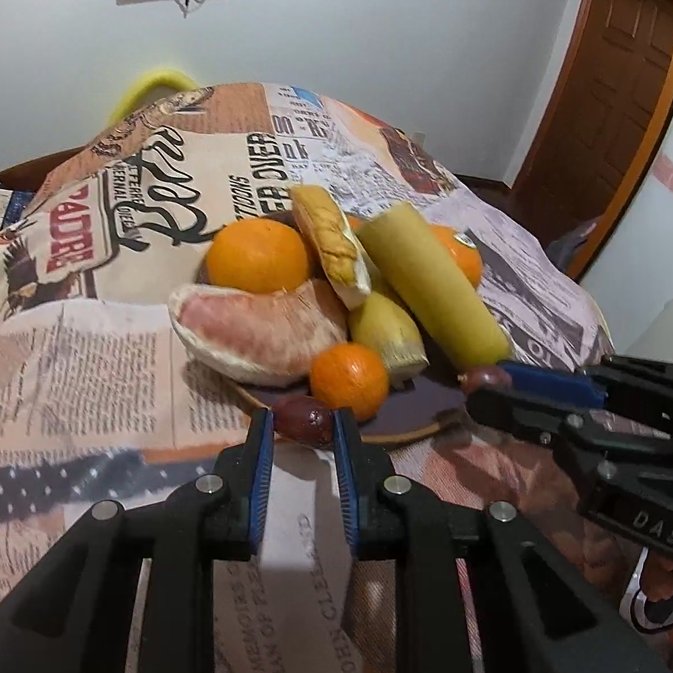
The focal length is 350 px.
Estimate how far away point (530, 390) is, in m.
0.133
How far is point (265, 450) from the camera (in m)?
0.096
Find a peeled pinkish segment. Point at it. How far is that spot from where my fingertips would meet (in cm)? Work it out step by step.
Where the fingertips would meet: at (305, 421), depth ≈ 13.1 cm
Peeled pinkish segment: at (255, 339), depth ≈ 15.1 cm
Ahead = object depth - fingertip depth = 15.1 - 13.1 = 2.0 cm
Right of the fingertips ≈ -2.2 cm
Down from the fingertips ≈ -3.1 cm
Total distance = √(ahead² + right² + down²) = √(2.0² + (-2.2)² + (-3.1)²) = 4.3 cm
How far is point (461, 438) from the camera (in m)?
0.170
